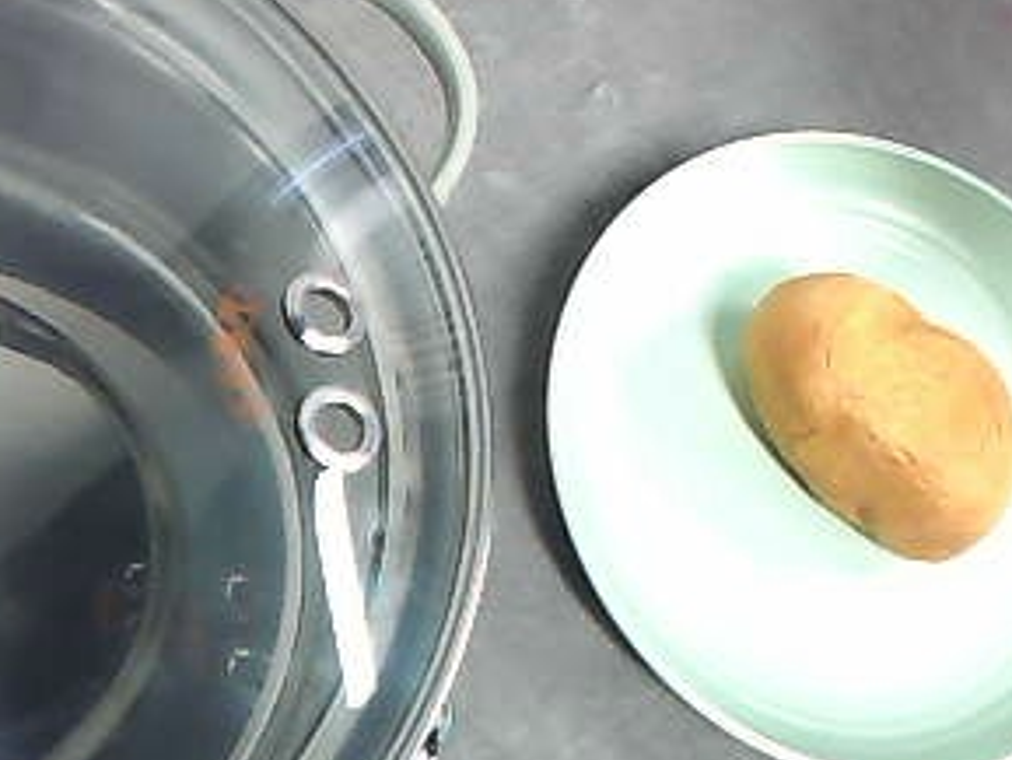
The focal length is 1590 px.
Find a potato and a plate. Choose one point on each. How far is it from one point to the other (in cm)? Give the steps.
Potato: pixel (884, 411), depth ≈ 45.3 cm
Plate: pixel (870, 667), depth ≈ 47.5 cm
Difference across the image ≈ 7.5 cm
Depth difference = 47.5 − 45.3 = 2.2 cm
Straight-line distance = √(difference across the image² + depth difference²) = √(7.5² + 2.2²) = 7.8 cm
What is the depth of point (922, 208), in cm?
52.0
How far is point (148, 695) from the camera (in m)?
0.384
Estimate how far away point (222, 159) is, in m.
0.341
